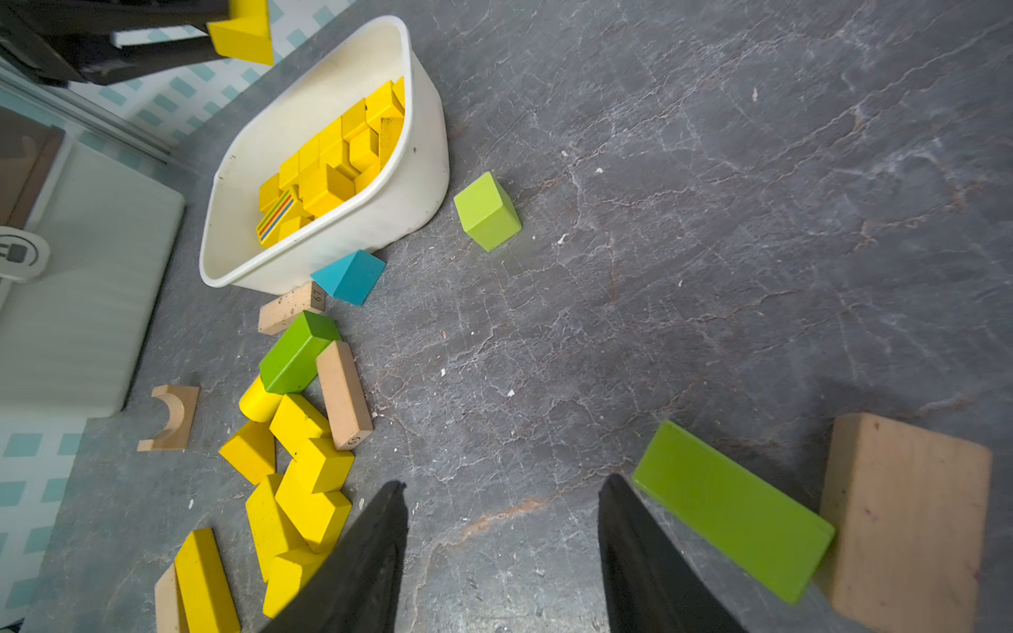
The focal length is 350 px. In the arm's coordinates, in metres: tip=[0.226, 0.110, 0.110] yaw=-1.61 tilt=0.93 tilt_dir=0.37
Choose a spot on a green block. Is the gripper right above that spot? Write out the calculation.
Green block: pixel (761, 528)
Going straight down, the gripper lands at: (595, 483)
Offset right in the image ≈ 0.064 m
Offset up in the image ≈ -0.010 m
Image right, in the arm's axes = (cos(yaw), sin(yaw)) = (cos(-1.61), sin(-1.61)) = (-0.039, -0.999)
Image up, in the arm's axes = (-sin(yaw), cos(yaw)) = (0.999, -0.039)
Move = offset right × image right + offset up × image up = 0.064 × (-0.039, -0.999) + (-0.010) × (0.999, -0.039) = (-0.012, -0.064) m
New position = tip + move = (0.226, 0.110) + (-0.012, -0.064) = (0.214, 0.046) m
Distance to move = √((-0.012)² + (-0.064)²) = 0.065 m
Lined up (within 0.02 m)? 0.065 ≥ 0.02, so no
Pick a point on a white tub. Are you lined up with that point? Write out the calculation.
White tub: pixel (399, 203)
Going straight down, the gripper lands at: (595, 483)
Offset right in the image ≈ -0.112 m
Offset up in the image ≈ 0.165 m
Image right, in the arm's axes = (cos(yaw), sin(yaw)) = (cos(-1.61), sin(-1.61)) = (-0.039, -0.999)
Image up, in the arm's axes = (-sin(yaw), cos(yaw)) = (0.999, -0.039)
Move = offset right × image right + offset up × image up = -0.112 × (-0.039, -0.999) + 0.165 × (0.999, -0.039) = (0.169, 0.105) m
New position = tip + move = (0.226, 0.110) + (0.169, 0.105) = (0.395, 0.215) m
Distance to move = √(0.169² + 0.105²) = 0.199 m
Lined up (within 0.02 m)? 0.199 ≥ 0.02, so no
